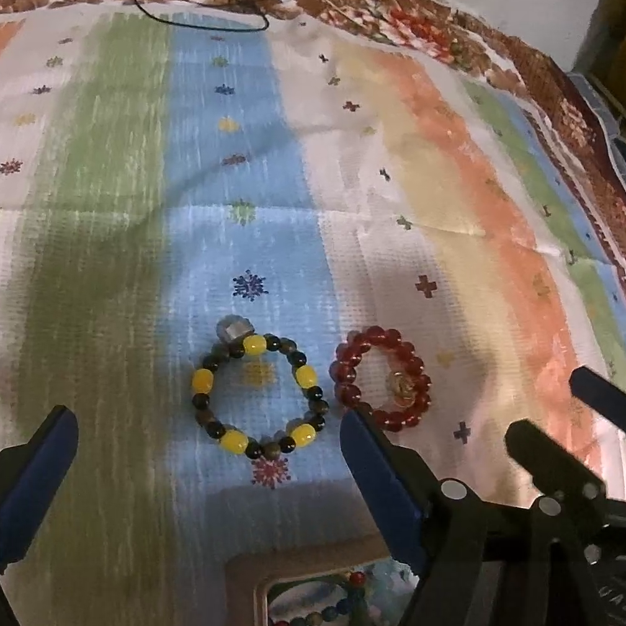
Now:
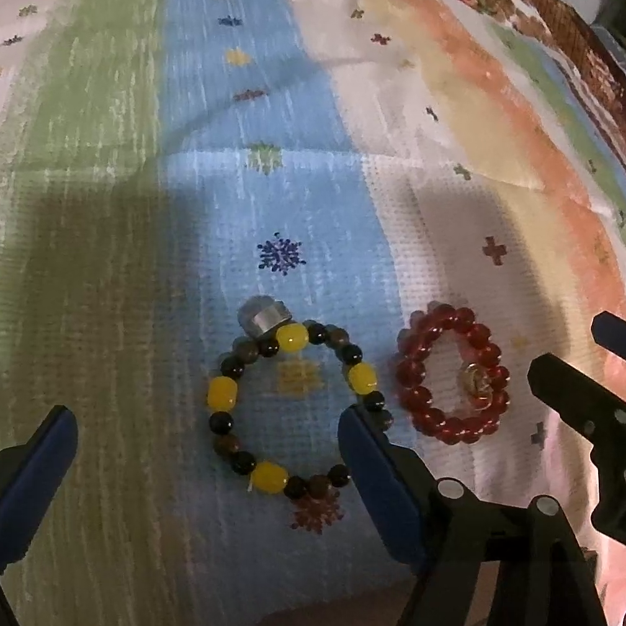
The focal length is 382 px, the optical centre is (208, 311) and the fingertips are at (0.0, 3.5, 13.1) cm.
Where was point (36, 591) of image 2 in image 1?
[54, 522]
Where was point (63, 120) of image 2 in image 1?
[88, 171]
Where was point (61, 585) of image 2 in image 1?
[76, 517]
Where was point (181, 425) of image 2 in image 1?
[172, 401]
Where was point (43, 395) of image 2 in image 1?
[73, 375]
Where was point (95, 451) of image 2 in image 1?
[109, 416]
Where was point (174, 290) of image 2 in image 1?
[171, 308]
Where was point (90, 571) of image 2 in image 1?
[100, 506]
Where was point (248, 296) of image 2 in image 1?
[223, 315]
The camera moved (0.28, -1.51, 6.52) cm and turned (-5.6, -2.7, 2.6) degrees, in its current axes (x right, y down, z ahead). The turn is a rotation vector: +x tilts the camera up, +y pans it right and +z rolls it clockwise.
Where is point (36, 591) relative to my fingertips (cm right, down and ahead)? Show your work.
In image 1: (54, 522)
Lens distortion: too large to triangulate
Estimated depth ≈ 11.1 cm
Right of the camera ≈ -6.9 cm
Down from the camera ≈ 11.3 cm
From the fingertips = (right, down, depth) - fingertips = (-6.9, 11.3, 11.1) - (0.0, 3.5, 13.1) = (-6.9, 7.8, -2.0) cm
If I closed now, would that point be between the fingertips? no
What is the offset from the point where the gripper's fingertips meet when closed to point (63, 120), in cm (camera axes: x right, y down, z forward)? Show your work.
In image 1: (88, 171)
Lens distortion: too large to triangulate
Estimated depth ≈ 20.1 cm
Right of the camera ≈ -8.9 cm
Down from the camera ≈ -11.7 cm
From the fingertips = (right, down, depth) - fingertips = (-8.9, -11.7, 20.1) - (0.0, 3.5, 13.1) = (-8.9, -15.2, 7.0) cm
If I closed now, would that point be between the fingertips? no
